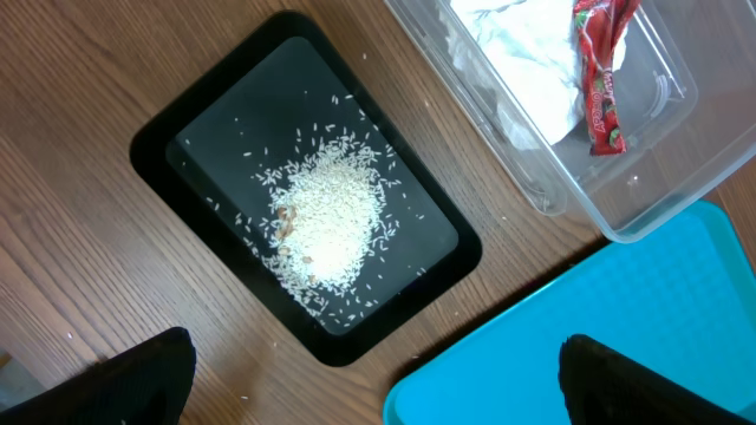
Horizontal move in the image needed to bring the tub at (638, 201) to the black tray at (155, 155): left.
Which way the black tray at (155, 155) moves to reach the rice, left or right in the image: right.
